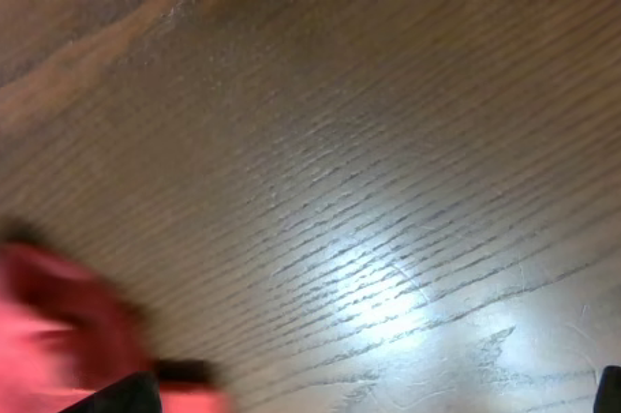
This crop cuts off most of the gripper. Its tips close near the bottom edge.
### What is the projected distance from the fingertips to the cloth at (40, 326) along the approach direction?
Looks like 0.095 meters.

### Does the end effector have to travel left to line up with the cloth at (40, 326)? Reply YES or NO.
YES

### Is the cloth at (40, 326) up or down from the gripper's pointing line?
It's down.

